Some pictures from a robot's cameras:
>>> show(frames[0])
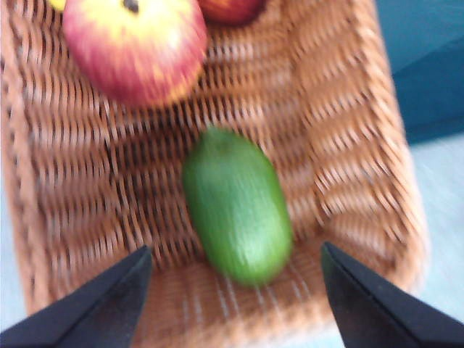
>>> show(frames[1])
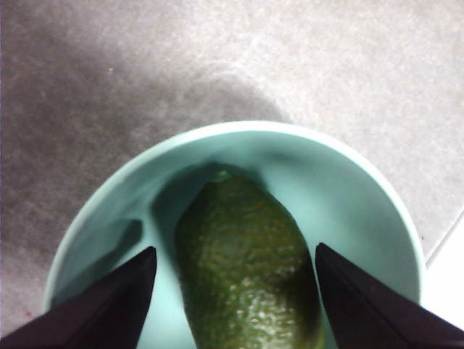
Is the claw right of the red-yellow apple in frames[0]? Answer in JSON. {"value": true}
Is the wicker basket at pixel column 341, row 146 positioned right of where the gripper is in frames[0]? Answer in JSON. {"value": true}
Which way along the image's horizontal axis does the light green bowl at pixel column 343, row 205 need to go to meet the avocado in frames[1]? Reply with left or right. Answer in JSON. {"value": "left"}
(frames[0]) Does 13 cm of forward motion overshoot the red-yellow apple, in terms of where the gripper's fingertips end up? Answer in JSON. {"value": true}
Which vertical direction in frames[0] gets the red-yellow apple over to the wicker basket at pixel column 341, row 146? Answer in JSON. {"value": "down"}
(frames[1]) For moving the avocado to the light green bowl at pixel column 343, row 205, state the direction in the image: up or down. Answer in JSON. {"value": "up"}
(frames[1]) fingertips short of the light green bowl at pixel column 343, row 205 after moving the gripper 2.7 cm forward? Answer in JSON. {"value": false}
